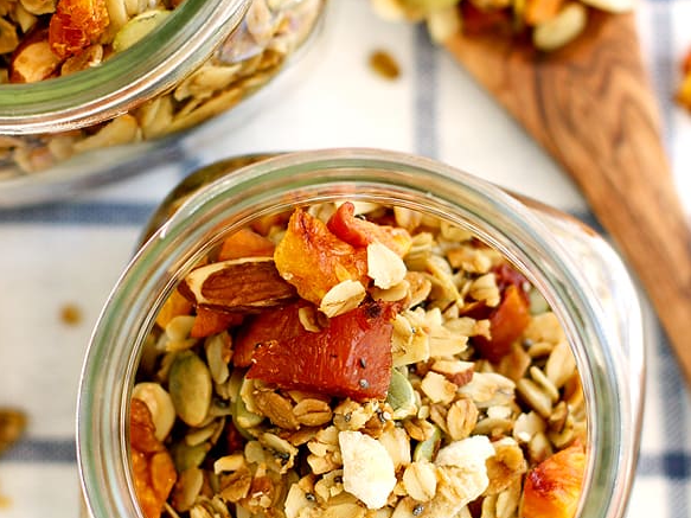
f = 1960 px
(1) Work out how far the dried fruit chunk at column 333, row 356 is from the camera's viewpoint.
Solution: Approximately 0.315 m.
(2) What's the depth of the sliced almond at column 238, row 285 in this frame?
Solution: It's 0.323 m away.
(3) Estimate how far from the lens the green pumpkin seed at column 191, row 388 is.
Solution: The depth is 0.328 m.
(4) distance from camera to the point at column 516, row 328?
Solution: It's 0.338 m away.
